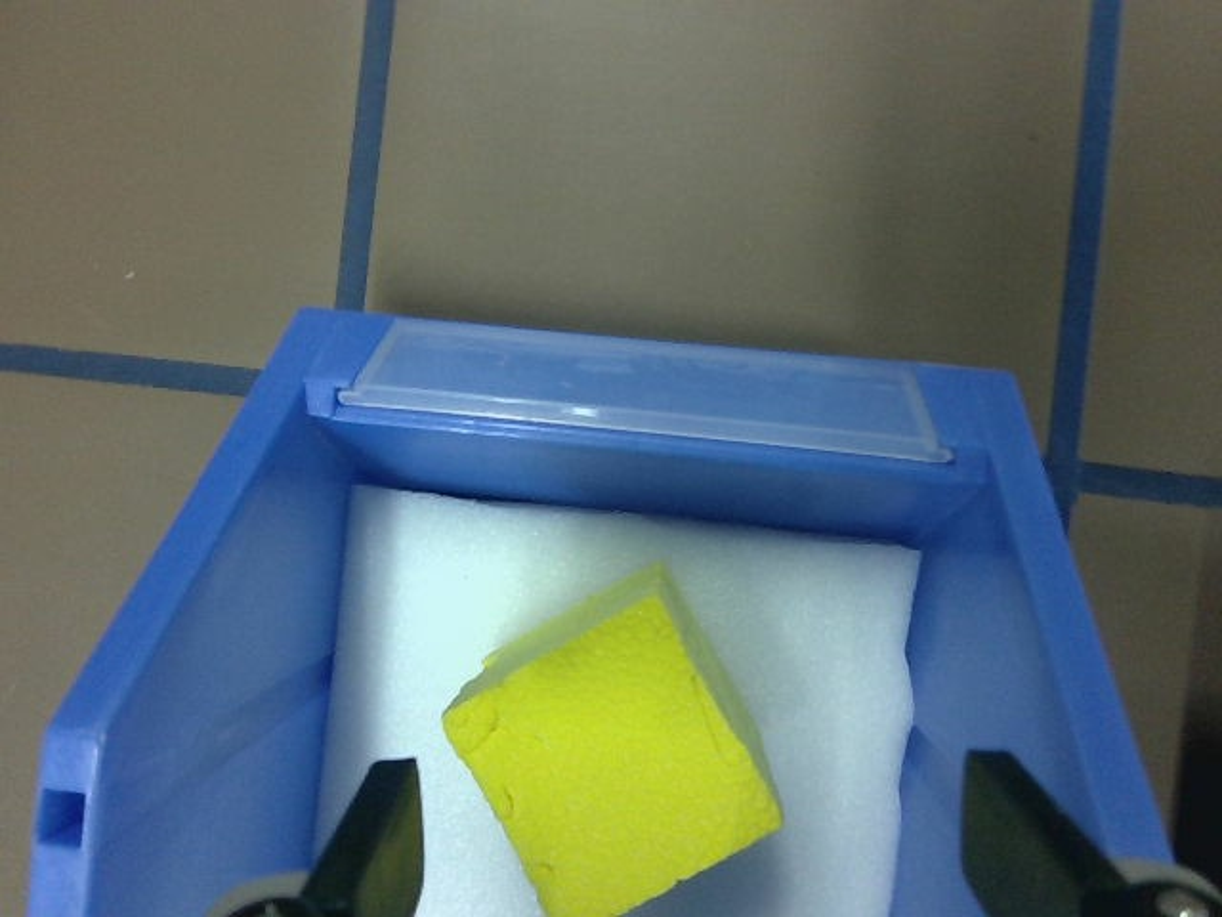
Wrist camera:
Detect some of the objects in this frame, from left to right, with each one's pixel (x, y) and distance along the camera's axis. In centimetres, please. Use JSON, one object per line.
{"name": "blue plastic bin", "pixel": [182, 763], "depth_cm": 18.9}
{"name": "yellow foam cube", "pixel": [619, 759], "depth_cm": 19.9}
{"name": "white foam pad", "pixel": [810, 629], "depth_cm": 25.7}

